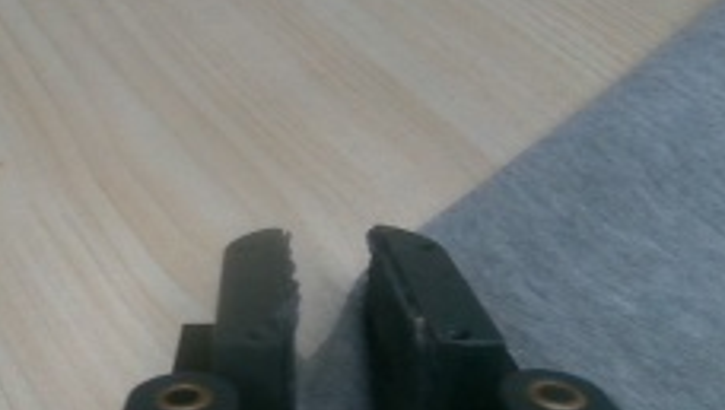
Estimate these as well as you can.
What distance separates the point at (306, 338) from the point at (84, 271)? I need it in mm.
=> Approx. 50 millimeters.
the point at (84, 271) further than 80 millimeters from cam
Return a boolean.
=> True
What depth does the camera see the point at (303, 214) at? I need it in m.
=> Approx. 0.128 meters.
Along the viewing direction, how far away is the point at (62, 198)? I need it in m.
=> Approx. 0.128 meters.
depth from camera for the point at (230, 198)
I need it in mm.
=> Approx. 130 millimeters.
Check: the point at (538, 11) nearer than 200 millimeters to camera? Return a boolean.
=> True
